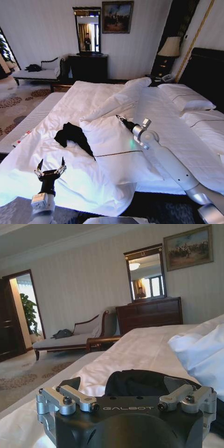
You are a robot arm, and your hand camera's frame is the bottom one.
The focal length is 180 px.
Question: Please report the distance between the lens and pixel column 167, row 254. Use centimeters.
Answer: Pixel column 167, row 254 sits about 326.3 cm away.

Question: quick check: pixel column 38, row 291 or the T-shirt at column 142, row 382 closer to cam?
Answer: It's the T-shirt at column 142, row 382.

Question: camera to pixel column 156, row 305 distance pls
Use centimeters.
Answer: Estimated at 309.7 cm.

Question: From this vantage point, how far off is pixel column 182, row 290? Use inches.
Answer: 130.3 in or so.

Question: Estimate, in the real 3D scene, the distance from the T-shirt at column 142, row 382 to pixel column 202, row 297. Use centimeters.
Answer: I get 323.4 cm.

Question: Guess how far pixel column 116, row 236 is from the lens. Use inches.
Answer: That's 136.8 in.

